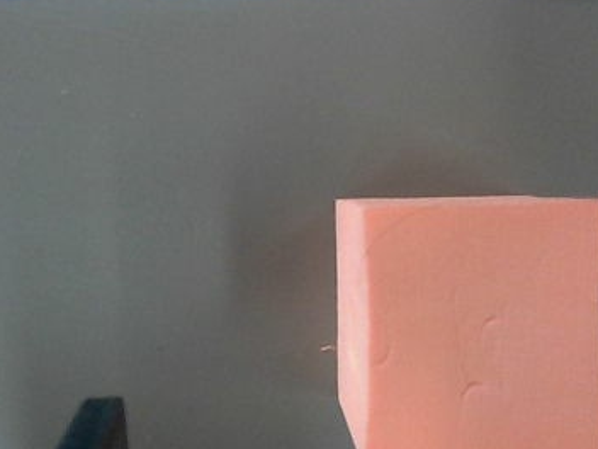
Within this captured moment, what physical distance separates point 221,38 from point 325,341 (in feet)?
0.316

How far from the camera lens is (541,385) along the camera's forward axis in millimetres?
185

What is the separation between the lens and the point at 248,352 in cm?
24.3

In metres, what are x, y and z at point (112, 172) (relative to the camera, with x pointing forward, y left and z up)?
(0.238, 0.055, 0.015)

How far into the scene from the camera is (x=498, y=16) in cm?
23.9

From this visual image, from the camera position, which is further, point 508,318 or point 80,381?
point 80,381

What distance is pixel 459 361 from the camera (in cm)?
18.4

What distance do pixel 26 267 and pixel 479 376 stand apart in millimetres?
137

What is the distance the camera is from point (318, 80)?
0.782 feet

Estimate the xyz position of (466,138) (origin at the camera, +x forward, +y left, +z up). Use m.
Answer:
(0.241, -0.051, 0.026)

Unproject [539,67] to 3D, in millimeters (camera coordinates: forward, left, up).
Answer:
(241, -73, 48)

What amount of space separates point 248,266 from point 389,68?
2.88 inches

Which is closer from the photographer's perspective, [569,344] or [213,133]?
[569,344]

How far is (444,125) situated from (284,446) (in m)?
0.110

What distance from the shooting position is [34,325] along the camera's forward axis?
24.0 cm

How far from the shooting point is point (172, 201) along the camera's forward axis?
0.239 metres

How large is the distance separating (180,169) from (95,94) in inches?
1.30

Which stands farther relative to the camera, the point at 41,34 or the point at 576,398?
the point at 41,34

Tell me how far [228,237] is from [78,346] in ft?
0.183

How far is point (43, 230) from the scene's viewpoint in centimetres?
23.8

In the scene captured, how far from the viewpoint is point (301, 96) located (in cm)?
23.8
